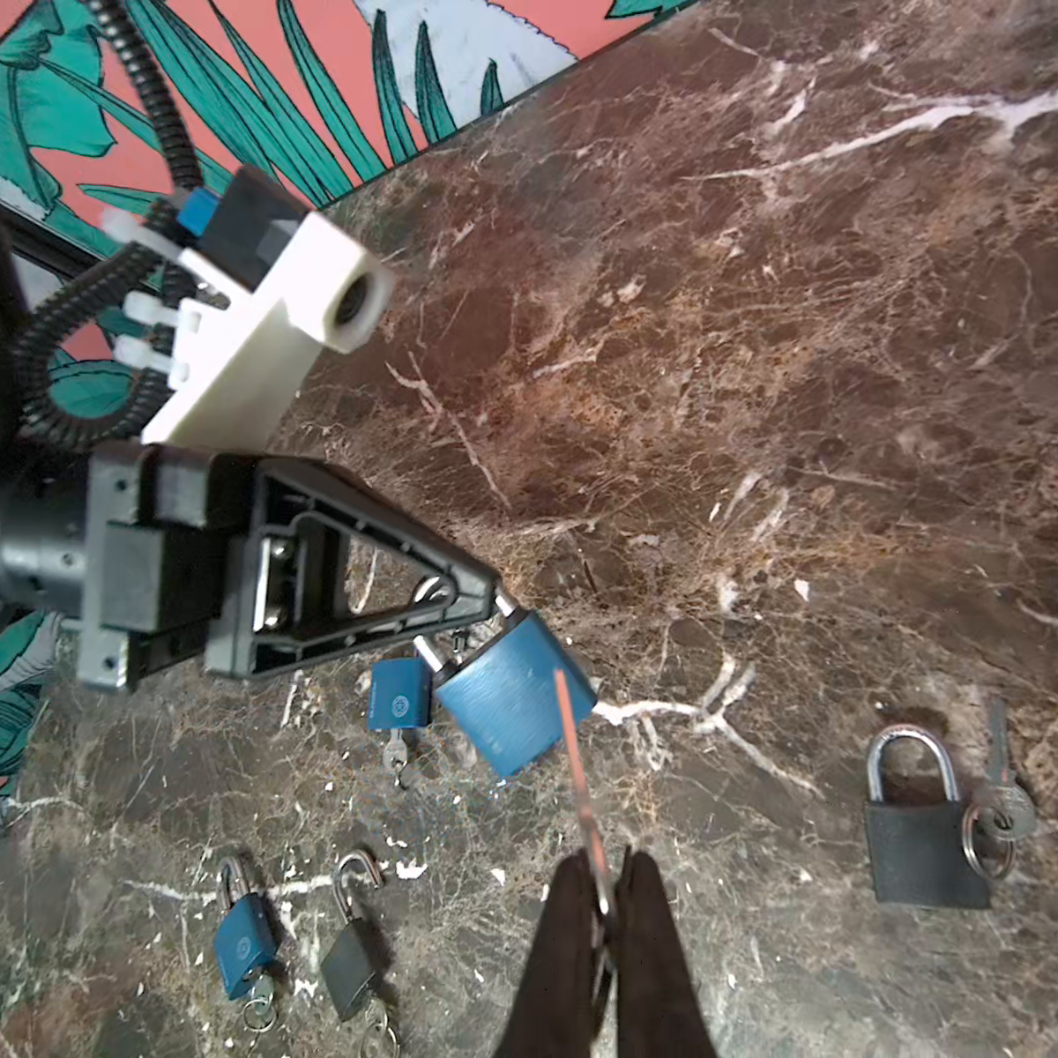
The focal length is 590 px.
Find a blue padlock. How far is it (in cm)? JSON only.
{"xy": [502, 696], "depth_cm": 19.7}
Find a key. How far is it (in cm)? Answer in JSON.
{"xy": [1007, 817], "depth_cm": 18.3}
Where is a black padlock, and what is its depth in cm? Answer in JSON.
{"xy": [919, 865], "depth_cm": 18.3}
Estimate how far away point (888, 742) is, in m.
0.205
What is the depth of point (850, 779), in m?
0.209
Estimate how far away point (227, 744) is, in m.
0.409
